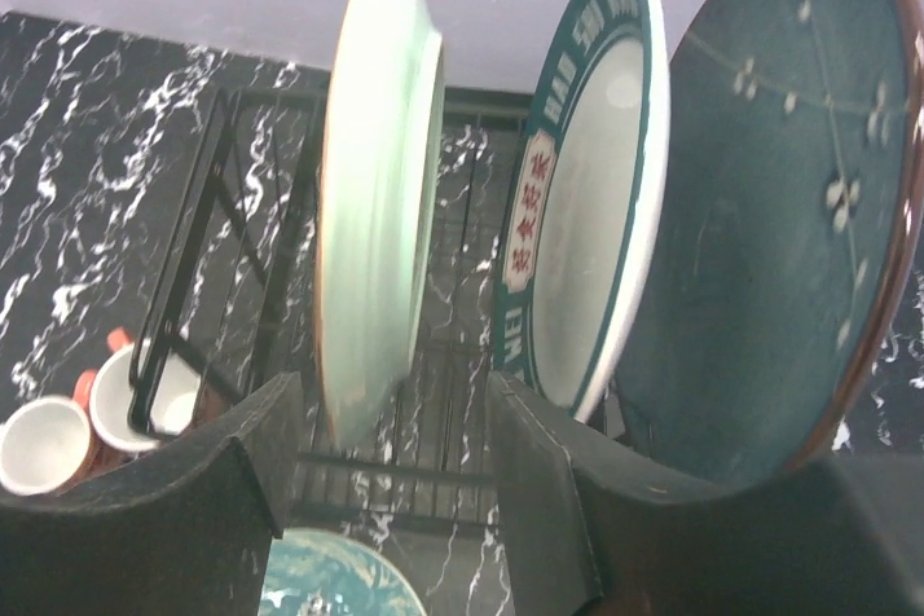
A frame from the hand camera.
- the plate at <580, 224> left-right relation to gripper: right
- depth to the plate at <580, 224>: 25 centimetres
